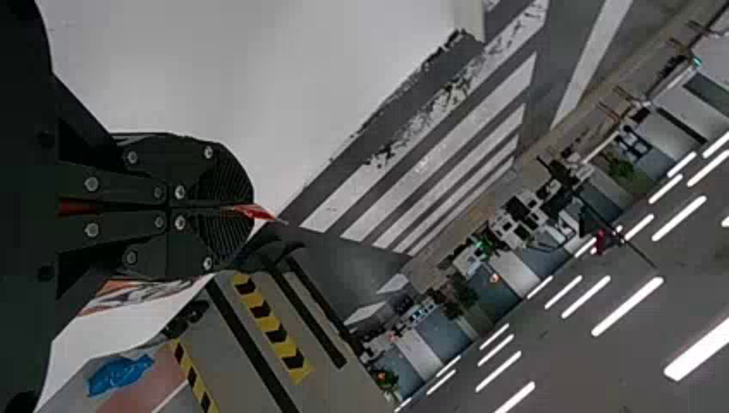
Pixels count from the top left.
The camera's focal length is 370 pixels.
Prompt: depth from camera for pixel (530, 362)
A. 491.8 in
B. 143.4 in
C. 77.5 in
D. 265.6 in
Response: D.

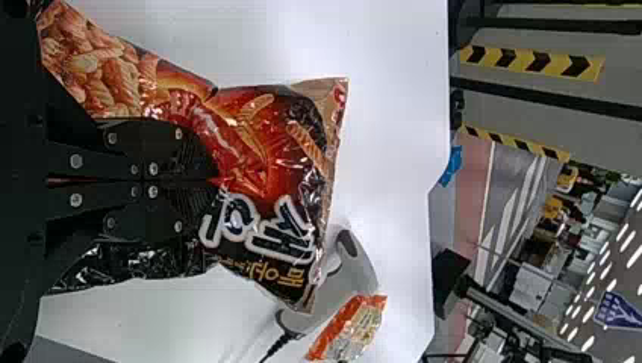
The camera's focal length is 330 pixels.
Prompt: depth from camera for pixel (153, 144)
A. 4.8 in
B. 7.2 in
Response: B.

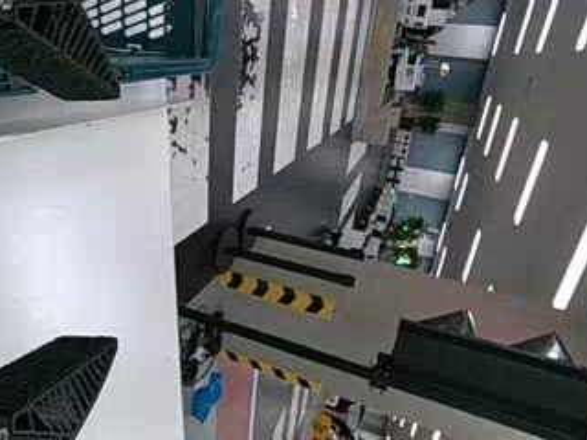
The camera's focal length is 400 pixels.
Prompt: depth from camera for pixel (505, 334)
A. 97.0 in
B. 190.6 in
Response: A.

